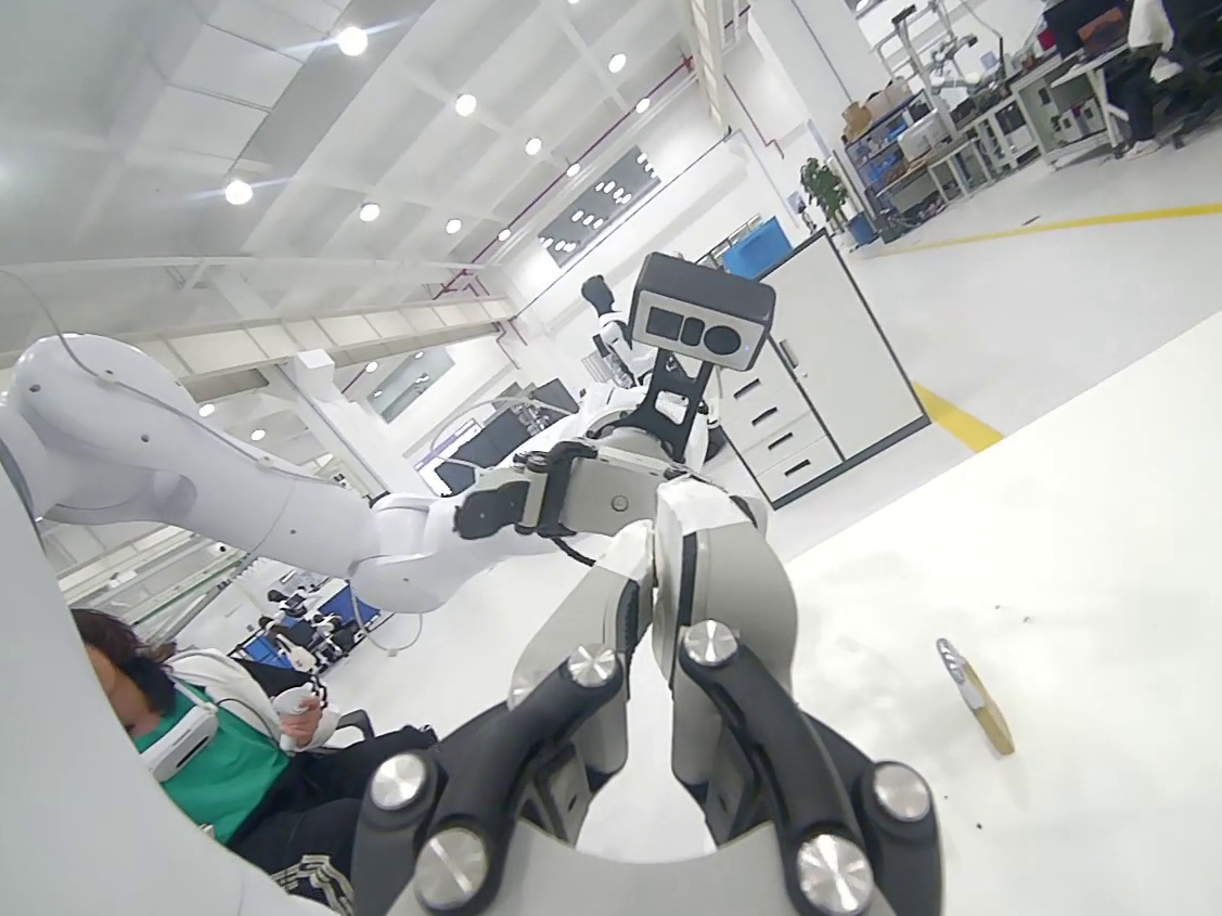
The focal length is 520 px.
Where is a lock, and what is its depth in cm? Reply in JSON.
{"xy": [976, 697], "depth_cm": 26.4}
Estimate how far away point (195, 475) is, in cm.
40.8
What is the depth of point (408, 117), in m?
4.039
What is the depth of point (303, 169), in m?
3.745
